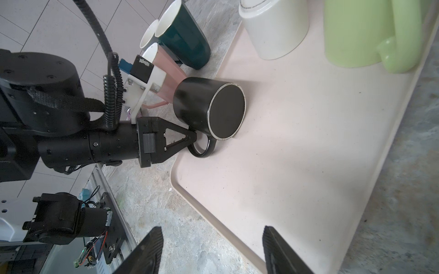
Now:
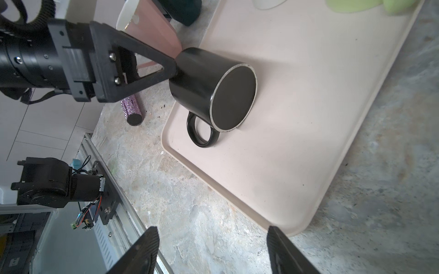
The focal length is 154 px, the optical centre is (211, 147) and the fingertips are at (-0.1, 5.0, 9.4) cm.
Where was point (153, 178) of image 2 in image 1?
[161, 216]
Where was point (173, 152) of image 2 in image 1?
[181, 190]
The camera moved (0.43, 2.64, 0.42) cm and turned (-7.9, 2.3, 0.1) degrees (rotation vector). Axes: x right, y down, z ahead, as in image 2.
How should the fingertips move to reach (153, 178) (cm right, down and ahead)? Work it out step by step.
In image 1: (161, 216)
Lens distortion: small, but non-square pixels can throw off triangulation
Estimated depth ~ 31.3 cm
Right of the camera ~ -11.6 cm
Down from the camera ~ 5.9 cm
Offset = (right, down, depth) - fingertips = (-11.6, 5.9, 31.3) - (-0.1, 5.0, 9.4) = (-11.5, 0.9, 21.9) cm
Between the fingers? no
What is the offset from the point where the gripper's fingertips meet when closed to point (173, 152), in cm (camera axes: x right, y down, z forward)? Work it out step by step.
In image 1: (181, 190)
Lens distortion: small, but non-square pixels can throw off triangulation
Estimated depth ~ 28.5 cm
Right of the camera ~ -6.9 cm
Down from the camera ~ 0.8 cm
Offset = (right, down, depth) - fingertips = (-6.9, 0.8, 28.5) - (-0.1, 5.0, 9.4) = (-6.8, -4.2, 19.1) cm
Between the fingers? no
